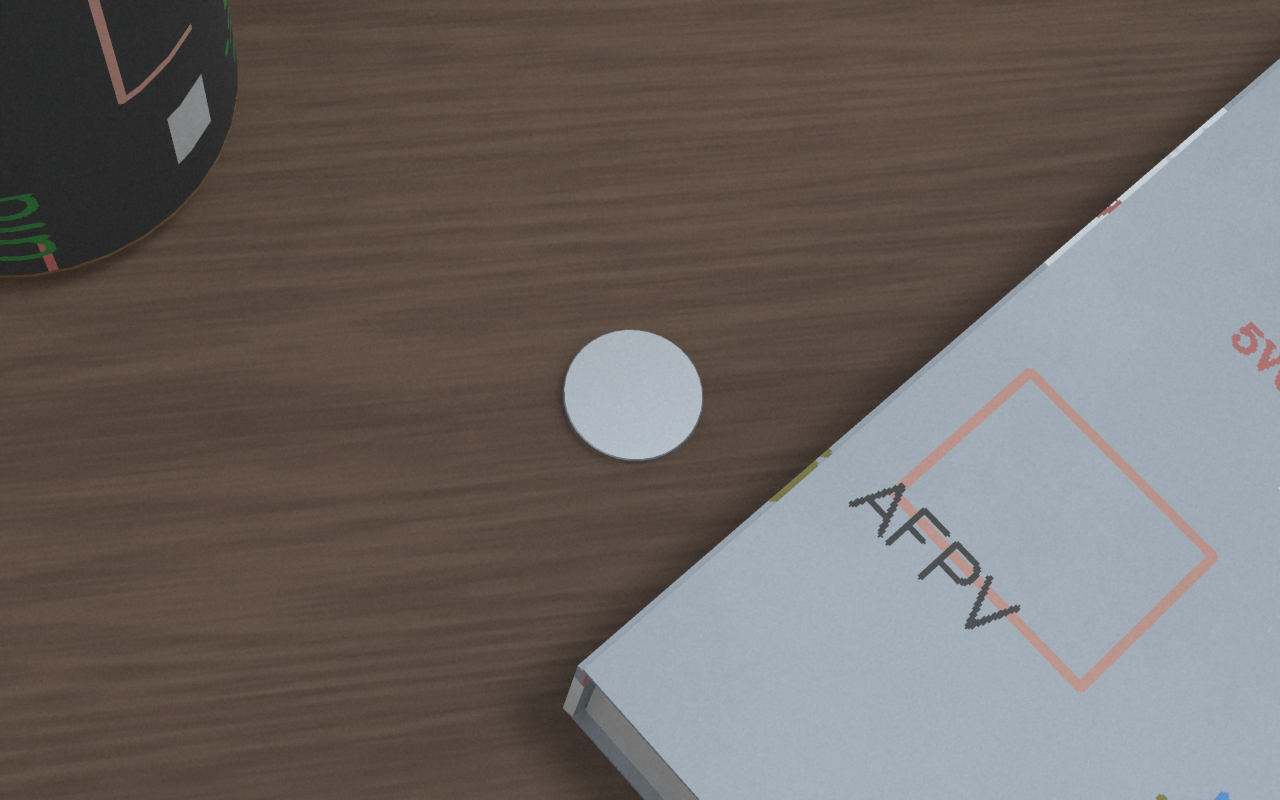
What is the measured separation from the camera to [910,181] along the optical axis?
0.307 meters

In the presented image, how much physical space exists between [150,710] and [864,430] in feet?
0.353

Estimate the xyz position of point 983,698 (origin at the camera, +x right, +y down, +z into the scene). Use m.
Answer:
(0.046, 0.040, 0.248)

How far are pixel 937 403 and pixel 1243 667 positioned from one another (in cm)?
5.4

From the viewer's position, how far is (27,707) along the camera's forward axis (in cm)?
26.2

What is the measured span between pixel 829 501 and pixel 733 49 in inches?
3.65

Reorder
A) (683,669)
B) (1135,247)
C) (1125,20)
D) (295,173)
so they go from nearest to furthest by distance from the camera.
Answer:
(683,669) → (1135,247) → (295,173) → (1125,20)

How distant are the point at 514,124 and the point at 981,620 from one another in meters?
0.112

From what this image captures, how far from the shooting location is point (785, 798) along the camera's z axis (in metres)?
0.240

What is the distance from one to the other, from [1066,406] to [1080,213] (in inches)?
2.19

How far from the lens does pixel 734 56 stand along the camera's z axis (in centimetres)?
31.2

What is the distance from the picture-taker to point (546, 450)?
28.4 centimetres

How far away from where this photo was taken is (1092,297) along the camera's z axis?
271 millimetres

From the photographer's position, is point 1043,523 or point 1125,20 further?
point 1125,20

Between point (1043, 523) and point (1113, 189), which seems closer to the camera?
point (1043, 523)

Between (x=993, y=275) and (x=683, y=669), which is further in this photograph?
(x=993, y=275)

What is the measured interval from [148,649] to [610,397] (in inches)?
3.04

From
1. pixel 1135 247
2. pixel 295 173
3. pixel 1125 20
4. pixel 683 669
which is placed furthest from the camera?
pixel 1125 20

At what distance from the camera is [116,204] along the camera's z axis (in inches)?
10.54

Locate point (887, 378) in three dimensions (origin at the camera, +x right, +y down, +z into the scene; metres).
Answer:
(0.039, -0.003, 0.294)

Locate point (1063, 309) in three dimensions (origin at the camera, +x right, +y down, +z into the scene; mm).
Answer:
(61, -13, 270)

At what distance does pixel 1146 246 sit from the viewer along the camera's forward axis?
0.275 meters

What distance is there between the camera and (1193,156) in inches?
11.10
